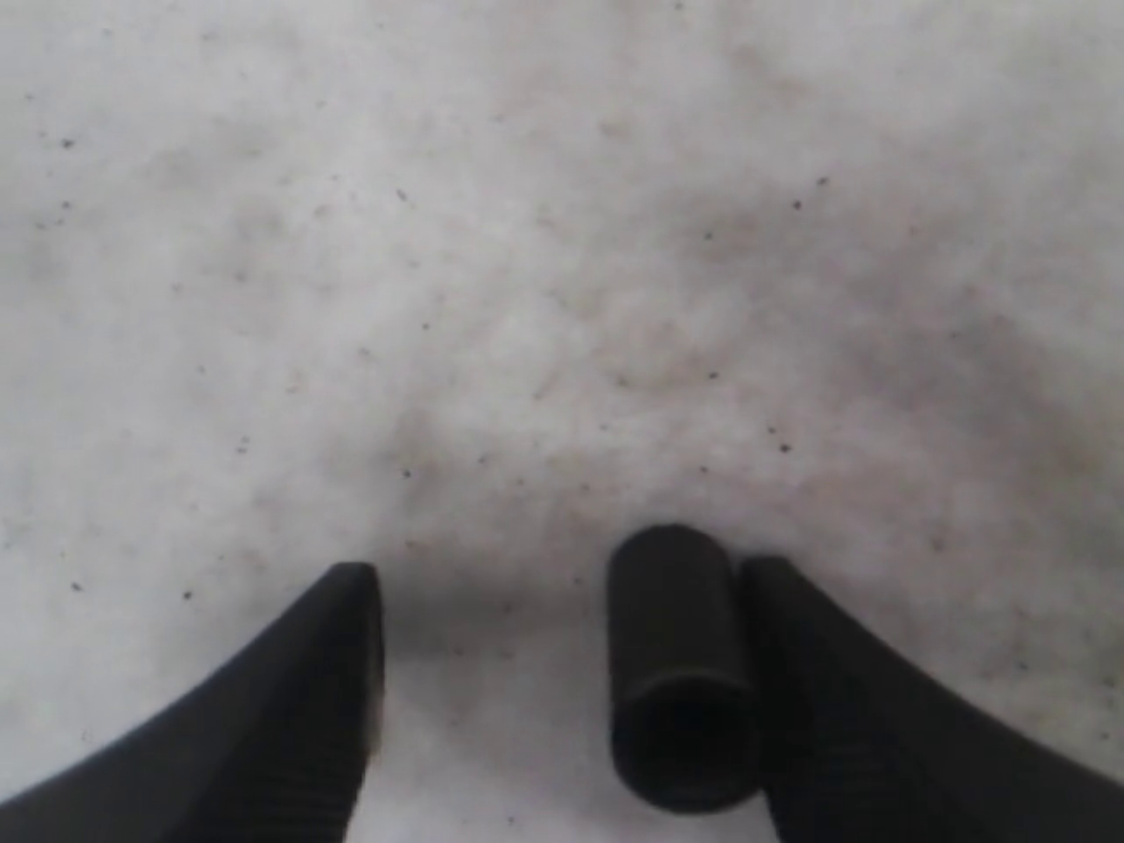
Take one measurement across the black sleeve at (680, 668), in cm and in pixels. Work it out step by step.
Physical size ≈ 1.5 cm
Edge pixels: (610, 672), (747, 666)
Size in the image = sqrt((747 - 610)^2 + (672 - 666)^2) = 137 px
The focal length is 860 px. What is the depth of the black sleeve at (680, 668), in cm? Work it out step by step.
Depth = focal length * physical size / size in the image = 860 * 1.5 / 137 = 9.4 cm
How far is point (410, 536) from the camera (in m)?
0.120
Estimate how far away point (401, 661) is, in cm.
12.5
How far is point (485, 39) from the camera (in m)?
0.102
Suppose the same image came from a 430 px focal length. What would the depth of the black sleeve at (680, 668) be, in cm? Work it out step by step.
Depth = focal length * physical size / size in the image = 430 * 1.5 / 137 = 4.7 cm
